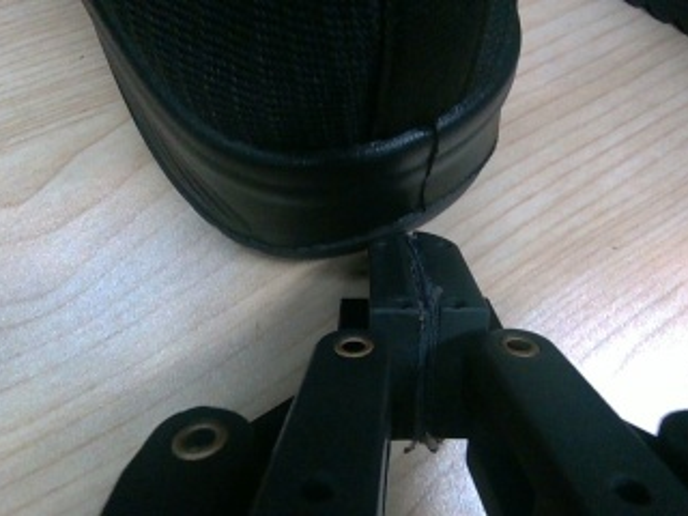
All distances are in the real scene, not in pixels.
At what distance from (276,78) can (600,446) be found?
0.063m

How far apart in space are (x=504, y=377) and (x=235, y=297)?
6.7 centimetres

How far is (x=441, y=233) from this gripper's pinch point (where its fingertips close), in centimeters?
1.7

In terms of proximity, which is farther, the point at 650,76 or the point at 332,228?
the point at 650,76

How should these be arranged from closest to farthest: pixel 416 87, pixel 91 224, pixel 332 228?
pixel 416 87
pixel 332 228
pixel 91 224

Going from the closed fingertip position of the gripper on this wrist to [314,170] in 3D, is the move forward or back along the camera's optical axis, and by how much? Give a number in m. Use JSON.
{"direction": "back", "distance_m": 0.035}

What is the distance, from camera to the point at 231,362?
10.6cm

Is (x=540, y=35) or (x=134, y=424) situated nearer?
(x=134, y=424)

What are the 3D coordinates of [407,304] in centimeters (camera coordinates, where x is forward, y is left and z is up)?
(7.8, -1.1, -0.8)

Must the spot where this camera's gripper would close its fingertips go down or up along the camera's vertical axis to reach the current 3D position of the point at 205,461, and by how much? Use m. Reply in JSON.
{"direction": "down", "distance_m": 0.017}

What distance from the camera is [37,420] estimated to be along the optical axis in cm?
10.2

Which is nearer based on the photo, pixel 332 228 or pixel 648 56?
pixel 332 228

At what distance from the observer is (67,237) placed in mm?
114

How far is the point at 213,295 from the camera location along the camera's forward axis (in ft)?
0.364

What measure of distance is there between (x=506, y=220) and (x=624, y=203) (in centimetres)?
3.3

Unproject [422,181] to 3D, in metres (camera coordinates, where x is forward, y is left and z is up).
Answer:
(0.090, -0.015, 0.015)

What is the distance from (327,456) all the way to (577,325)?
8.2 centimetres

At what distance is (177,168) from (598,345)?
4.14 inches

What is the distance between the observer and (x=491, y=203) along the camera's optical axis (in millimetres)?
120

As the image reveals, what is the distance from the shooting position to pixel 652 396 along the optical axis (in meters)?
0.105

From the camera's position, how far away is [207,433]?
61 mm

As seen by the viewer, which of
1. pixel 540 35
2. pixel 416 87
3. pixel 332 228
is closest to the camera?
pixel 416 87

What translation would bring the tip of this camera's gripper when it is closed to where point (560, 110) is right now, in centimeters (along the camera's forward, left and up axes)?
(1.6, -4.6, 4.9)

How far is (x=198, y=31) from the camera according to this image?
0.216 ft

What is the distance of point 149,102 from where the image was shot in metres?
0.086

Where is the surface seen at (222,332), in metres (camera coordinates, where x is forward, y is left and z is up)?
(0.108, 0.028, -0.017)

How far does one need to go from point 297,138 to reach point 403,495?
76 mm
